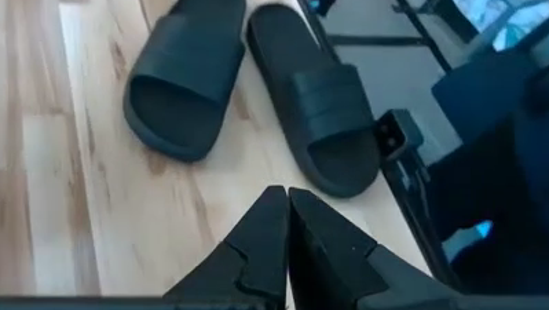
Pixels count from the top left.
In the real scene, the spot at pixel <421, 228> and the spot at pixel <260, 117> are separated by 8.2 inches, point to point.
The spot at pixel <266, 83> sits 20.2 inches from the camera.
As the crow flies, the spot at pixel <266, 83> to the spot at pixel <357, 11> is 73.4 inches.
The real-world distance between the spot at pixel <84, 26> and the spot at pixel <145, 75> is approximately 4.6 inches.
